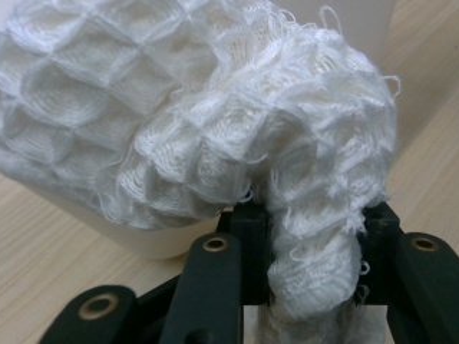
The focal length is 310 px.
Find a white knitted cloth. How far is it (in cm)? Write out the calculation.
Location: (208, 122)
Opposite edges: (2, 172), (387, 172)
Span in pixels = 387 - 2 = 385 px
Real span ~ 9.9 cm
Distance from the camera = focal length * real span / span in pixels = 310 * 9.9 / 385 = 8.0 cm
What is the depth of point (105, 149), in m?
0.079
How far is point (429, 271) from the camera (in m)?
0.062
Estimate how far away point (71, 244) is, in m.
0.209
